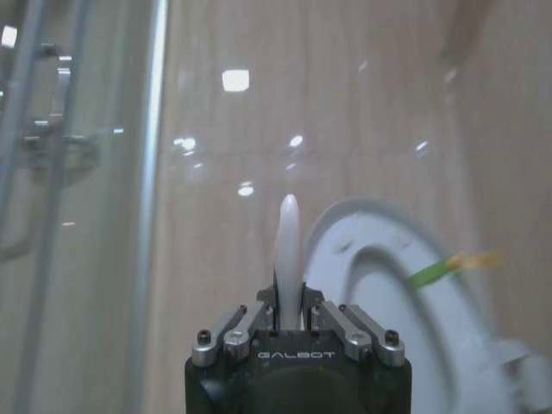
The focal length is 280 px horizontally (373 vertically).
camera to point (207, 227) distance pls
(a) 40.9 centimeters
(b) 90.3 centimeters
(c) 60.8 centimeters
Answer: (b)
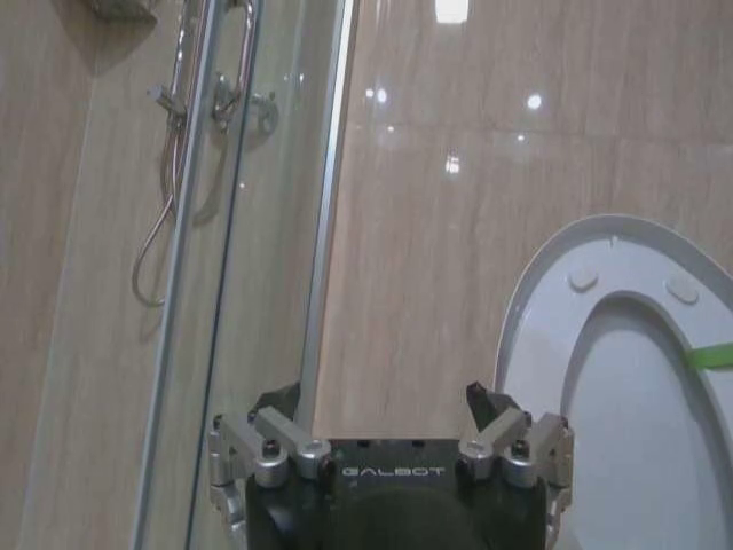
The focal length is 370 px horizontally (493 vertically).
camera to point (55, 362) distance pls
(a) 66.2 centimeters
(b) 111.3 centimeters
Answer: (b)
